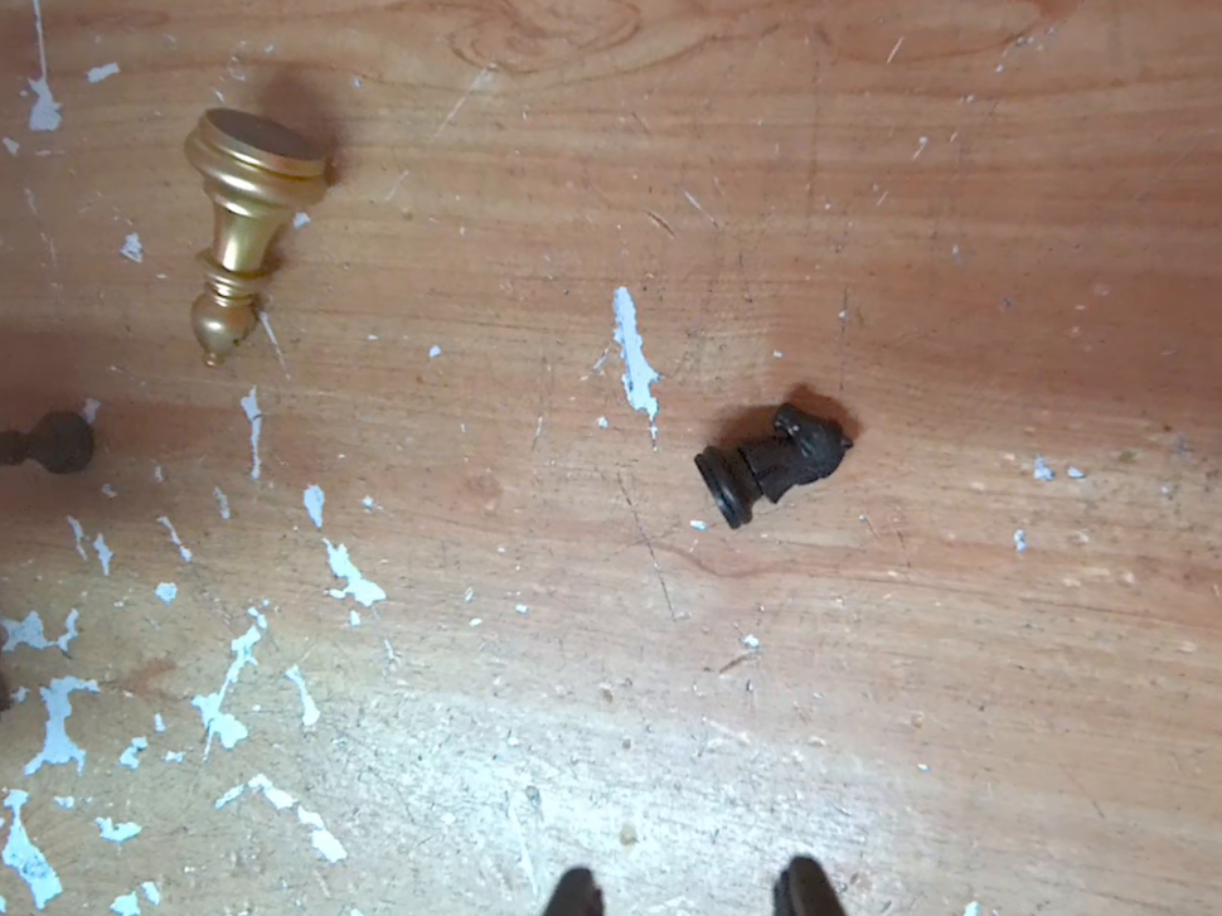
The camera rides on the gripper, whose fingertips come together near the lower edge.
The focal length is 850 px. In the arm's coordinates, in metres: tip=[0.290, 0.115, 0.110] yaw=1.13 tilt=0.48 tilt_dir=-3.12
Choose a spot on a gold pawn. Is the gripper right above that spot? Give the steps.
Gold pawn: pixel (261, 165)
Where the gripper would land: (796, 651)
Offset right in the picture ≈ -0.116 m
Offset up in the picture ≈ 0.100 m
Picture right, in the arm's axes = (cos(yaw), sin(yaw)) = (cos(1.13), sin(1.13)) = (0.427, 0.904)
Picture up, in the arm's axes = (-sin(yaw), cos(yaw)) = (-0.904, 0.427)
Move = offset right × picture right + offset up × picture up = -0.116 × (0.427, 0.904) + 0.100 × (-0.904, 0.427) = (-0.140, -0.062) m
New position = tip + move = (0.290, 0.115) + (-0.140, -0.062) = (0.150, 0.053) m
Length of the move = √((-0.140)² + (-0.062)²) = 0.153 m
Lined up (within 0.02 m)? 0.153 ≥ 0.02, so no
